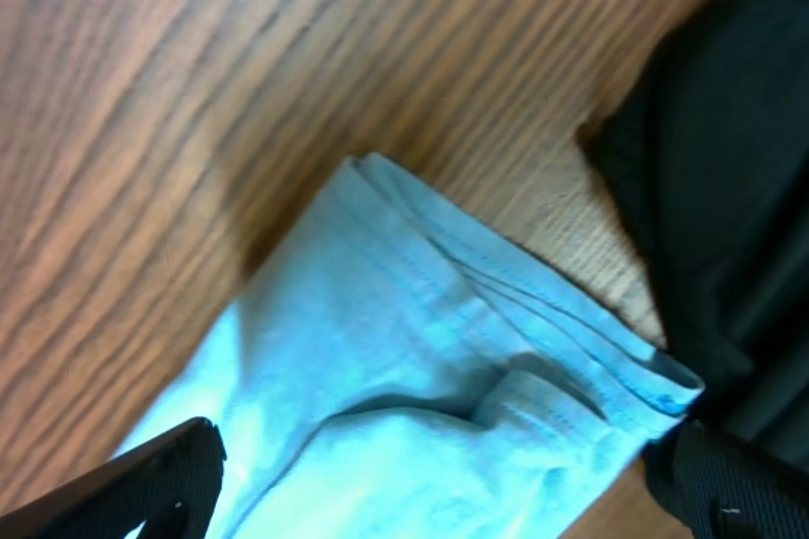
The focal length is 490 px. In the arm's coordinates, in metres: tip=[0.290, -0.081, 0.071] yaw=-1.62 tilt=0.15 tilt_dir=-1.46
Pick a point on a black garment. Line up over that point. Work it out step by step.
Black garment: at (760, 151)
Going straight down, the gripper lands at: (416, 286)
Error right in the picture ≈ 0.097 m
Error up in the picture ≈ 0.046 m
Picture right, in the arm's axes = (cos(yaw), sin(yaw)) = (cos(-1.62), sin(-1.62)) = (-0.049, -0.999)
Picture up, in the arm's axes = (-sin(yaw), cos(yaw)) = (0.999, -0.049)
Move = error right × picture right + error up × picture up = 0.097 × (-0.049, -0.999) + 0.046 × (0.999, -0.049) = (0.041, -0.099) m
New position = tip + move = (0.290, -0.081) + (0.041, -0.099) = (0.331, -0.180) m
Distance to move = √(0.041² + (-0.099)²) = 0.107 m
Already lined up (within 0.02 m)? 0.107 ≥ 0.02, so no
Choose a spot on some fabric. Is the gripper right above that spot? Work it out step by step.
Fabric: at (433, 397)
Going straight down, the gripper lands at: (416, 286)
Error right in the picture ≈ 0.005 m
Error up in the picture ≈ -0.043 m
Picture right, in the arm's axes = (cos(yaw), sin(yaw)) = (cos(-1.62), sin(-1.62)) = (-0.049, -0.999)
Picture up, in the arm's axes = (-sin(yaw), cos(yaw)) = (0.999, -0.049)
Move = error right × picture right + error up × picture up = 0.005 × (-0.049, -0.999) + (-0.043) × (0.999, -0.049) = (-0.043, -0.003) m
New position = tip + move = (0.290, -0.081) + (-0.043, -0.003) = (0.247, -0.084) m
Distance to move = √((-0.043)² + (-0.003)²) = 0.043 m
Lined up (within 0.02 m)? 0.043 ≥ 0.02, so no
